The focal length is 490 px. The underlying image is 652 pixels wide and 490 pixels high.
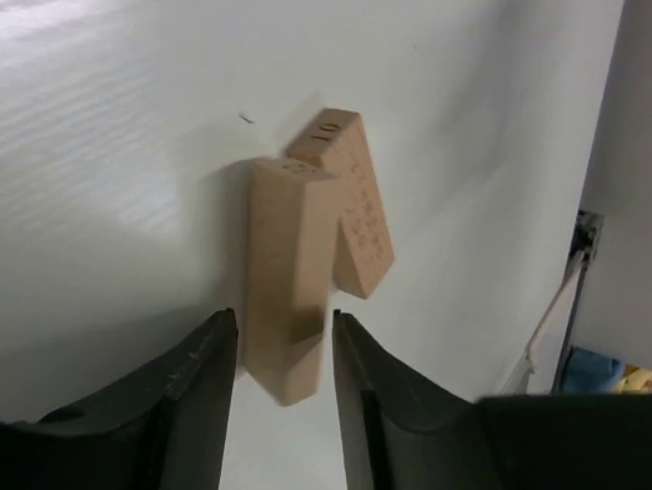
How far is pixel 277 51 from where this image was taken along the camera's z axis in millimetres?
141

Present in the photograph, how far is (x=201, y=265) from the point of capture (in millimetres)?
140

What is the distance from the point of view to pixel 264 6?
0.133 metres

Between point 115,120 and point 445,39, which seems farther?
point 445,39

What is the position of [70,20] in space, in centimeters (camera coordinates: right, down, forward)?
(-5.0, -4.4, 9.4)

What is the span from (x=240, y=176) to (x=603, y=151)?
79.0 centimetres

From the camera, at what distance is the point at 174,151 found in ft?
0.400

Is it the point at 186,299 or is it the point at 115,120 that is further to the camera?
the point at 186,299

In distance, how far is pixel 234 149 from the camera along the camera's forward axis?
138mm

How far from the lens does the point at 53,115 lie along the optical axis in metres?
0.096

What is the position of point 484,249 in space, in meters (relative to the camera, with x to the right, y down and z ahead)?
(0.112, 0.003, 0.354)

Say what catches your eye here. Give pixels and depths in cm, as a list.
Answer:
- pale bar (355, 210): 17.4 cm
- pale block (274, 235): 14.4 cm

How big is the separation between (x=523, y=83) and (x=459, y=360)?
20.6 centimetres

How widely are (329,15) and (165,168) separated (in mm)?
74

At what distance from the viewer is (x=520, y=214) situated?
40.6cm

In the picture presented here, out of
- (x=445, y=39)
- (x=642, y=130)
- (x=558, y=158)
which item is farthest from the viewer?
(x=642, y=130)

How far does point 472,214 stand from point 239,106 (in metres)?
0.213

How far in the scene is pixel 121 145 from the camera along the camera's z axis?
4.33 inches
